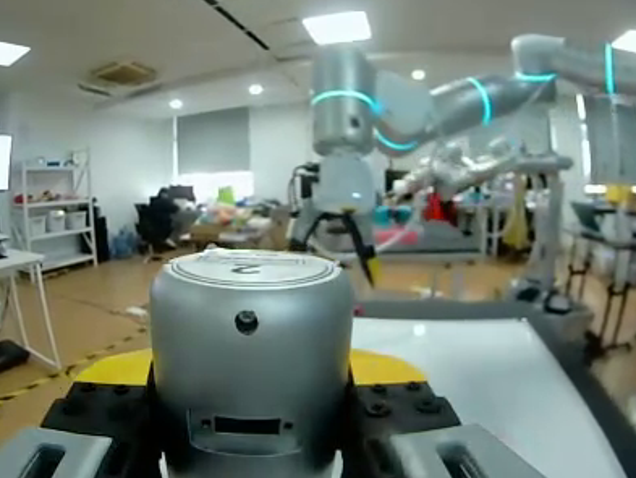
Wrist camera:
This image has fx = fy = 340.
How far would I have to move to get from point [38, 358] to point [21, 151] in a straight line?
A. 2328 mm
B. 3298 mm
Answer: B
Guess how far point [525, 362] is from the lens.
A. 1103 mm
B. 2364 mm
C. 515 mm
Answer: C
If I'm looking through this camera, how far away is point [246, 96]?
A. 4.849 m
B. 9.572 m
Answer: A
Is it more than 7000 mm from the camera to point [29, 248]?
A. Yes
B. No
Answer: B
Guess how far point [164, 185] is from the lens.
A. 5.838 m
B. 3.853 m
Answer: A
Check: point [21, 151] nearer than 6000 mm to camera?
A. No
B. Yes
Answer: B
